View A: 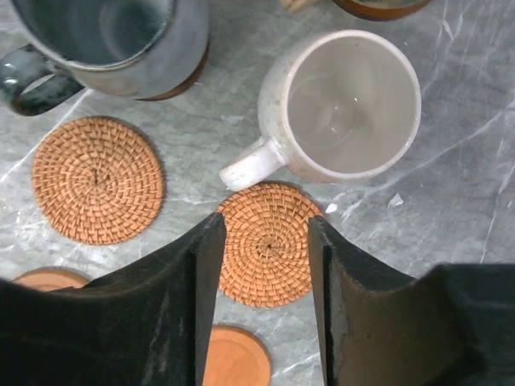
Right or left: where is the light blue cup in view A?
left
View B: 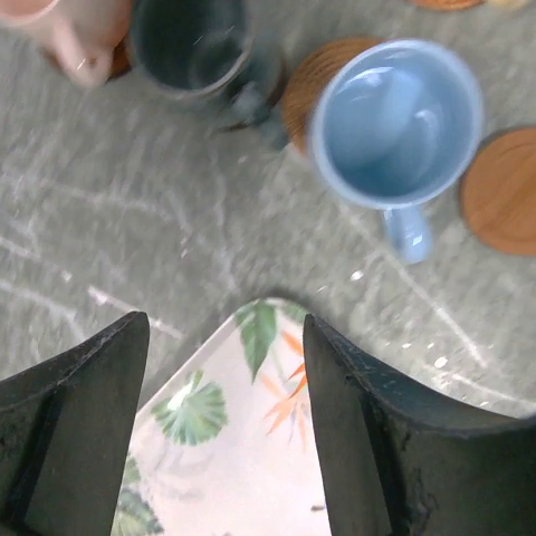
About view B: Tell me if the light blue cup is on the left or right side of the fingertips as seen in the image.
right
